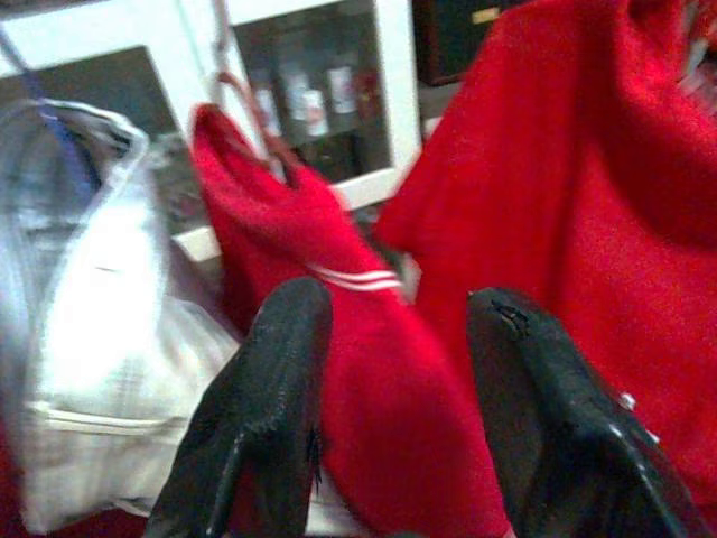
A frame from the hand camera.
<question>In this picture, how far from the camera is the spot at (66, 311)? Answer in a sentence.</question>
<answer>The camera is separated from the spot at (66, 311) by 19.3 cm.</answer>
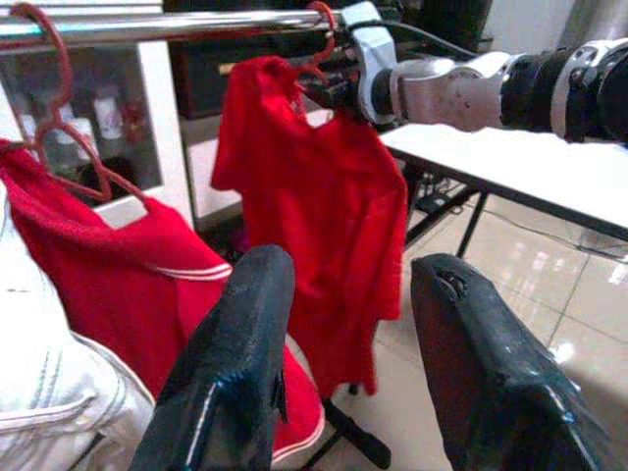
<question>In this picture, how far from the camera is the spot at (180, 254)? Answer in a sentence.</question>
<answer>The camera is separated from the spot at (180, 254) by 29.2 cm.</answer>
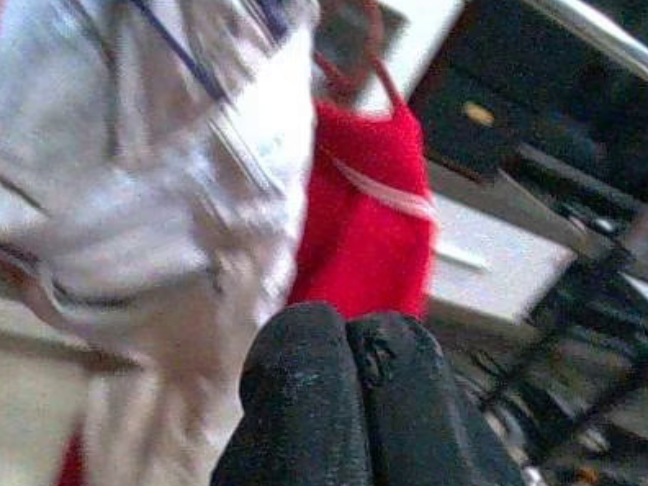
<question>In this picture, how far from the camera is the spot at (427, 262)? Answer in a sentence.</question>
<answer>The camera is separated from the spot at (427, 262) by 43.5 cm.</answer>
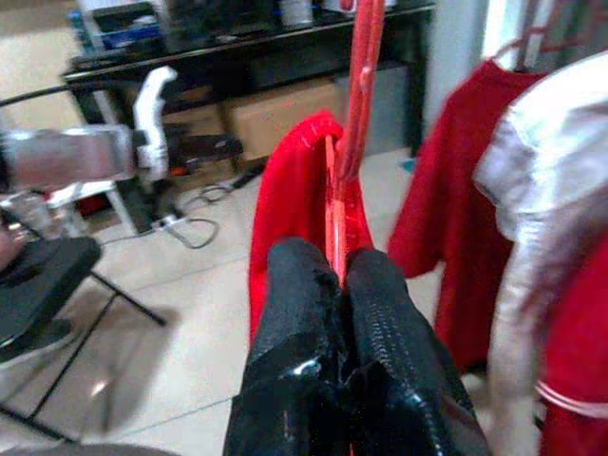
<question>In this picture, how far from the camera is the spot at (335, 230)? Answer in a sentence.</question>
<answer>The camera is separated from the spot at (335, 230) by 9.9 cm.</answer>
